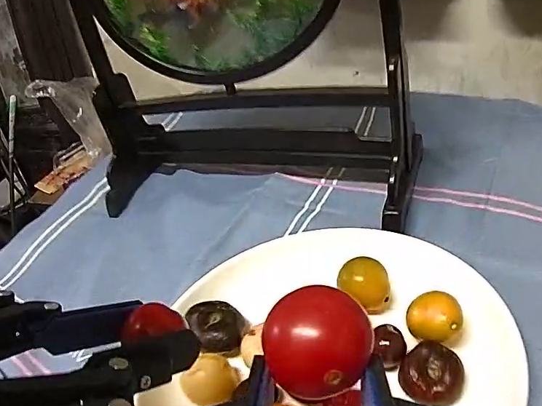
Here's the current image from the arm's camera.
gripper opening for the bright red tomato at 315,337: 29 millimetres.
farther from camera (the bright red tomato at 315,337 vs the black stand at 141,146): The black stand.
